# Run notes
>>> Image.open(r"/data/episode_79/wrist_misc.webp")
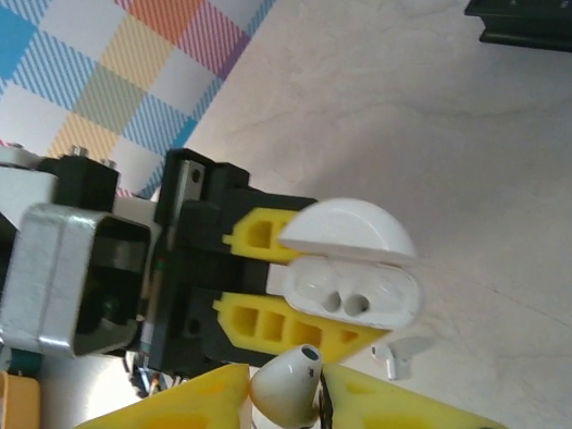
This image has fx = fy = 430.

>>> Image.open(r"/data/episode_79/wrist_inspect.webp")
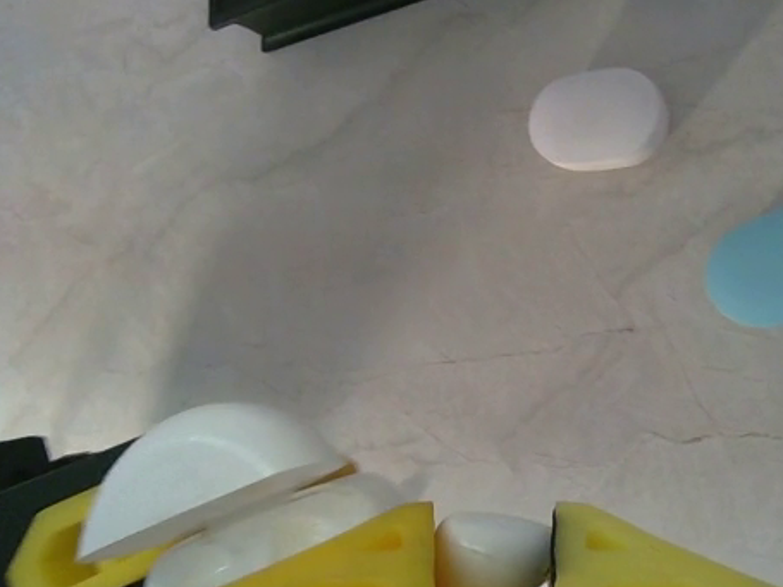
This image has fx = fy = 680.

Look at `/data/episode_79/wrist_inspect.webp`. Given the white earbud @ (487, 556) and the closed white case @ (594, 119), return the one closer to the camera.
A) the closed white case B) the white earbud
B
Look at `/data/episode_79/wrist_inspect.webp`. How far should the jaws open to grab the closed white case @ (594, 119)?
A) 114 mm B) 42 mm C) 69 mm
B
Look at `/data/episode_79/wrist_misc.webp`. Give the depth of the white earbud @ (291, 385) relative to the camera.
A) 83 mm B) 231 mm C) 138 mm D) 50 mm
A
